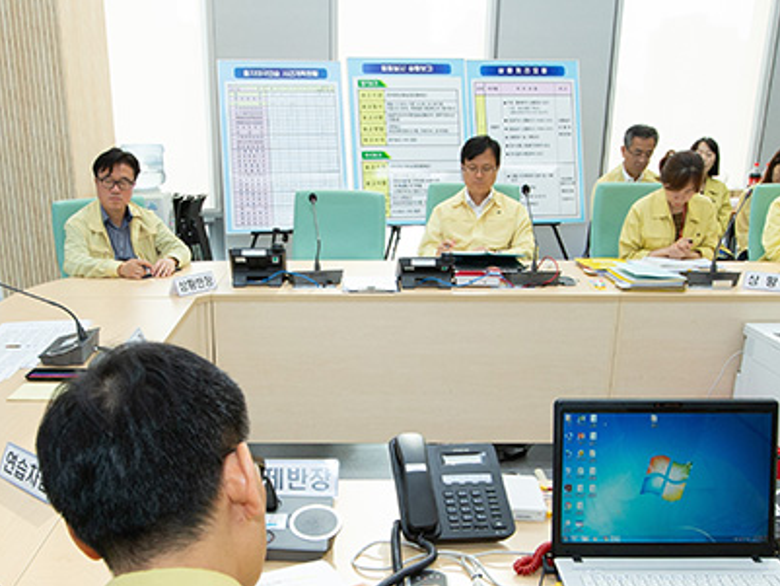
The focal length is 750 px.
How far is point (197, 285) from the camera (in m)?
2.934
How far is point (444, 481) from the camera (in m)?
1.339
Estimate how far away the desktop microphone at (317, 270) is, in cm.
308.2
